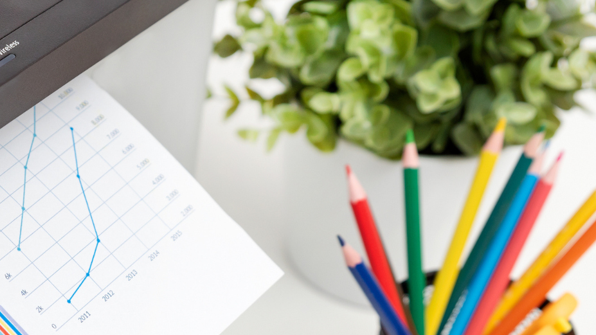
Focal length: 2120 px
Is it the white plant pot or the red pencil at (501, 276) that's closer to the camera?
A) the white plant pot
B) the red pencil
Answer: B) the red pencil
Please tell me the depth of the yellow pencil at (461, 235) as seen from the camera.
A) 1230 mm
B) 874 mm
Answer: B) 874 mm
need distance the yellow pencil at (461, 235) to the red pencil at (501, 276)
A) 28 mm
B) 13 mm
Answer: A) 28 mm
I'd like the distance from the camera to pixel (340, 107).
A) 682 mm
B) 972 mm
Answer: B) 972 mm
need distance the white plant pot at (386, 197) to pixel (156, 72)
A) 115 mm
B) 195 mm
Answer: B) 195 mm
How far off is pixel (156, 72) from whoever took this picture?
A) 1830 mm
B) 399 mm
C) 854 mm
Answer: C) 854 mm
is the camera less than 2000 mm away from pixel (403, 38)
A) Yes
B) No
Answer: A) Yes
Range to pixel (541, 289)?
A) 862 mm
B) 275 mm
C) 487 mm
Answer: A) 862 mm
